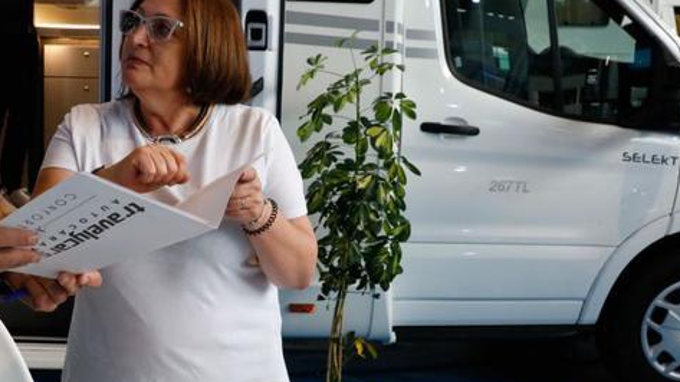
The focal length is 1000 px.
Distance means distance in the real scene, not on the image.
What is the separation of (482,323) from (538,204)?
50 cm

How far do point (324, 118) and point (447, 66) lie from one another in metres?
0.66

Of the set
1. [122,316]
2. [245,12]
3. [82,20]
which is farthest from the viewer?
[82,20]

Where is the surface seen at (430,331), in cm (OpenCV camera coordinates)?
(34, 53, 385)

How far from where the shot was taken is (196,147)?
180cm

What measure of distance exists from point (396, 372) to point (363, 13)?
67.2 inches

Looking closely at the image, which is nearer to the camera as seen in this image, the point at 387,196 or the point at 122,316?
the point at 122,316

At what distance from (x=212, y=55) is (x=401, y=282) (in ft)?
6.83

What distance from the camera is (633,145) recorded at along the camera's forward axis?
3866mm

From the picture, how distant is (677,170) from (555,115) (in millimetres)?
529

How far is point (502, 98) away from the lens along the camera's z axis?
12.3ft

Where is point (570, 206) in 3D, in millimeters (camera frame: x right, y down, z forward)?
(854, 56, 3838)

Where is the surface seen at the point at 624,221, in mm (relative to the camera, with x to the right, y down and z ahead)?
(1073, 117, 3916)

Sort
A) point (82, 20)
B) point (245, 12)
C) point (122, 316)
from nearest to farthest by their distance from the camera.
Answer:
point (122, 316), point (245, 12), point (82, 20)

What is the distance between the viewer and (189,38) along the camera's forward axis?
1.81 meters

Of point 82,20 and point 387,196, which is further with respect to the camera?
point 82,20

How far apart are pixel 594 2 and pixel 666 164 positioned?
26.7 inches

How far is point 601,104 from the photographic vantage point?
154 inches

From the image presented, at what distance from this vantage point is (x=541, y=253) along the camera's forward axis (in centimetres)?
384

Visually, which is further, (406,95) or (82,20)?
(82,20)

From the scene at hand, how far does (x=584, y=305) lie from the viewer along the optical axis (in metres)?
3.95

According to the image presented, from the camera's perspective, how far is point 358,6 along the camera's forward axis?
11.5ft

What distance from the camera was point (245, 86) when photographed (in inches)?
74.3
